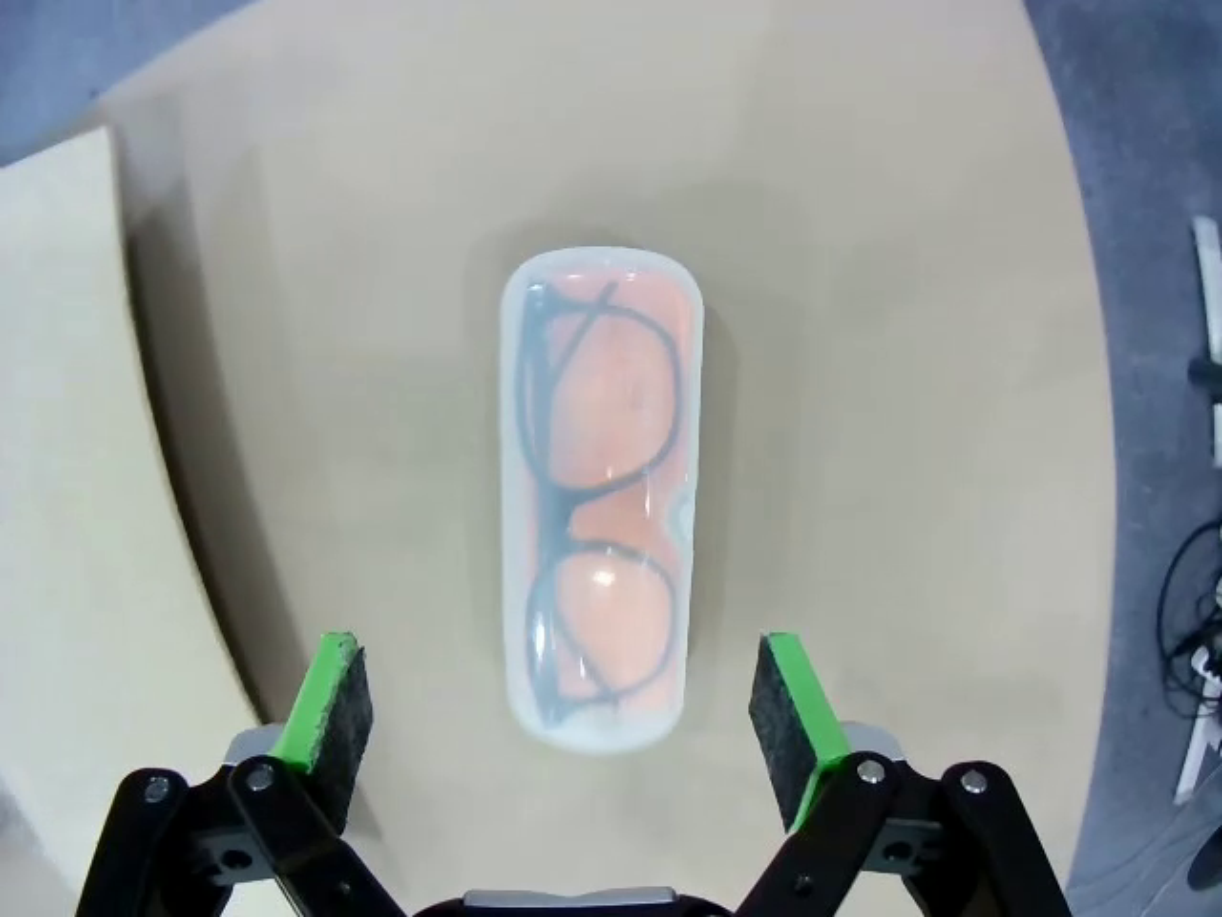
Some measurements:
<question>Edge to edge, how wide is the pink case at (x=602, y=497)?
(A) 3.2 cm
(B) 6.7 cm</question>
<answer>B</answer>
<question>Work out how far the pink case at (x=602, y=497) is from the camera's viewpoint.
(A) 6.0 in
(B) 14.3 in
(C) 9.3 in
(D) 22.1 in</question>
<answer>C</answer>
